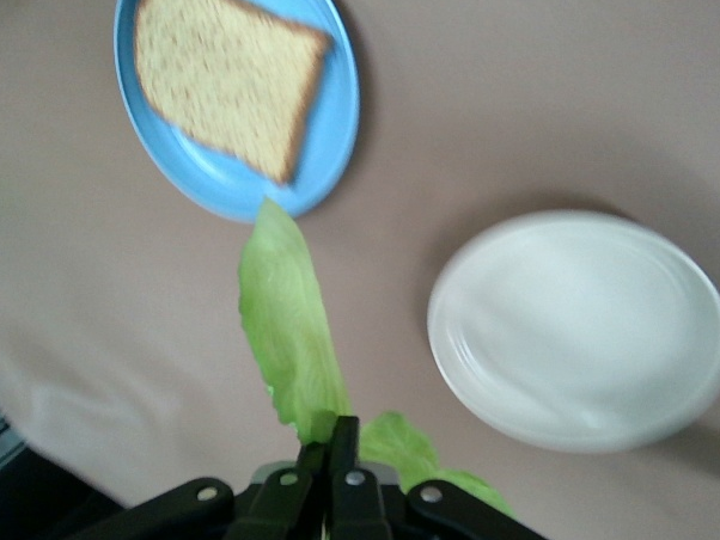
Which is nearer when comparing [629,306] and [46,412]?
[629,306]

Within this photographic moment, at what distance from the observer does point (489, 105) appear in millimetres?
312

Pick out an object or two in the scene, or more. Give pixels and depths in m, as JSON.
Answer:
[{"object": "beige plate", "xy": [578, 329], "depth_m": 0.361}, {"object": "brown bread slice", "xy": [225, 78], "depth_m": 0.357}, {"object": "crinkled green lettuce leaf", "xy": [285, 321], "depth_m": 0.152}, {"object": "blue plate", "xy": [335, 121], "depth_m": 0.343}]

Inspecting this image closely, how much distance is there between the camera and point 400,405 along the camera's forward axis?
47.8 cm

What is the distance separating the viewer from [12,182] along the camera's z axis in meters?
0.530

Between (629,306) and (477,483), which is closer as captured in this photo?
(477,483)

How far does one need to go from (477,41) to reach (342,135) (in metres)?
0.111

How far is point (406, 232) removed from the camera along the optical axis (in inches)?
14.94

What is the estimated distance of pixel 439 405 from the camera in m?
0.459

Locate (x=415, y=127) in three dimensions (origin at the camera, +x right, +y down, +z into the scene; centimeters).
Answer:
(4.1, -10.4, 33.7)

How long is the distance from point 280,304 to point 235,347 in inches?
15.62

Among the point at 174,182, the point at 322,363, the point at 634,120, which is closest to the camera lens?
the point at 322,363

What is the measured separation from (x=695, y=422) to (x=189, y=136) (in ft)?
1.597

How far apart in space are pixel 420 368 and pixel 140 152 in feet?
1.107

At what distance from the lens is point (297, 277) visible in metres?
0.151

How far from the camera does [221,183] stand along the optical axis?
1.361ft

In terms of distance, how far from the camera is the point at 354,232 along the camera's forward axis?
15.66 inches

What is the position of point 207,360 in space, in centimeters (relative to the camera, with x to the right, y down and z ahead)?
(-18.2, 10.8, 55.3)
